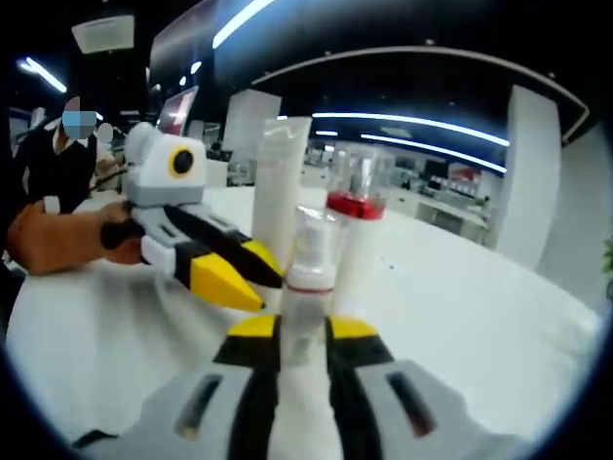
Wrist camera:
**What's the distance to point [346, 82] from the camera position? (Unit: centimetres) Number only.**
323.3

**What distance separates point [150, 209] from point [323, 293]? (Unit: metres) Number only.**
0.149

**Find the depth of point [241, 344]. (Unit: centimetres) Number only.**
7.5

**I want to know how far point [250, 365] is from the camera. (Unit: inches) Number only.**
2.4

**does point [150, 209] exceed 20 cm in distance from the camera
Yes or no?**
no

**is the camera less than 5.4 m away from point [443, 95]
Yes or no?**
yes

